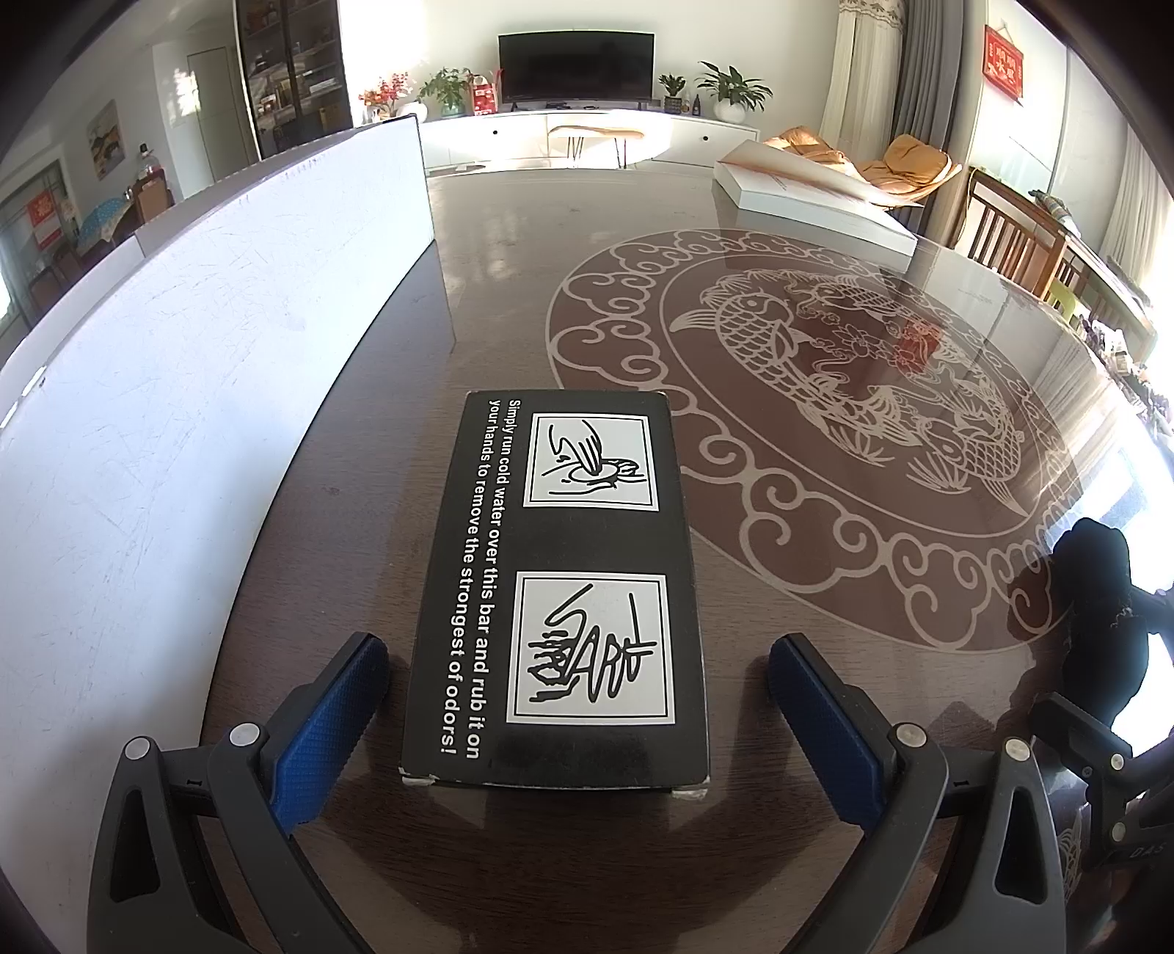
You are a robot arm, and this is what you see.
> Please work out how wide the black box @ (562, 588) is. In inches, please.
Somewhere near 2.2 inches.
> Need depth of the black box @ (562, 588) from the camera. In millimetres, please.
That's 89 millimetres.
